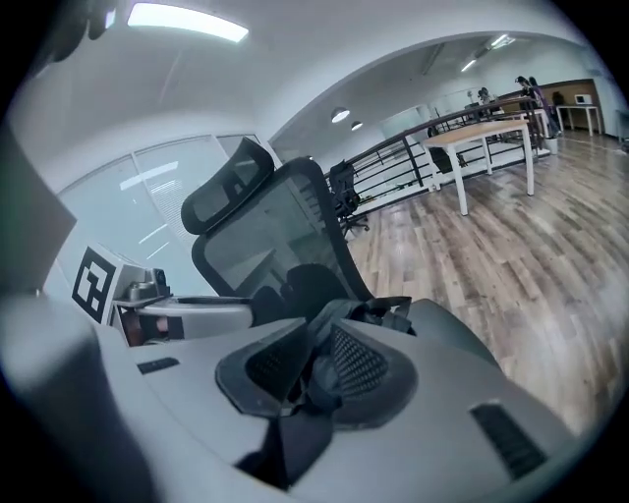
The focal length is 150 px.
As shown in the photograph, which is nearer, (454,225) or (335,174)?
(454,225)

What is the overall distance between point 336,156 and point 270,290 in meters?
4.676

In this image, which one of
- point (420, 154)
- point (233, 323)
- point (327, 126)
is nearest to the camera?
point (233, 323)

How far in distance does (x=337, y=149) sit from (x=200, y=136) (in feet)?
12.053

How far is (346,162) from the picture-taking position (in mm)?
2224

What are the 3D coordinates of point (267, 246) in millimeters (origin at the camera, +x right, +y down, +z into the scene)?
(-145, -4, 410)

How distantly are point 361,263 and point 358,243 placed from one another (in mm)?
461

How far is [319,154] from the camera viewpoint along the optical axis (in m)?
3.878

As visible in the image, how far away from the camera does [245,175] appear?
0.367 metres

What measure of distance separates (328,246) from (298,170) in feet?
0.705

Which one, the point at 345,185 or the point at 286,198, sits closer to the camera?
the point at 286,198

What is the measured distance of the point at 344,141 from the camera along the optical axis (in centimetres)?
389.4

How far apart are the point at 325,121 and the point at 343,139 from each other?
38.28 inches

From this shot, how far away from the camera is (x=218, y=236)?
0.420 metres

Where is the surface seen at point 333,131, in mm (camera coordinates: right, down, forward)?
(425, -3232, 3463)

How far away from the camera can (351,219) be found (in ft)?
8.150

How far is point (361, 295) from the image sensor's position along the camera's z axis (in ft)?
1.284

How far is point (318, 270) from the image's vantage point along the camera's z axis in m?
0.404

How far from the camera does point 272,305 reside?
429 millimetres

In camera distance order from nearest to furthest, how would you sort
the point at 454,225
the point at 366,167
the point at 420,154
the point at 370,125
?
the point at 454,225, the point at 420,154, the point at 366,167, the point at 370,125

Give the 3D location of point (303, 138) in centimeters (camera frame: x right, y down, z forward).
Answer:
(-37.9, -274.7, 319.4)

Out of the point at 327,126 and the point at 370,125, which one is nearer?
the point at 327,126

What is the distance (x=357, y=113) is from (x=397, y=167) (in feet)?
8.745
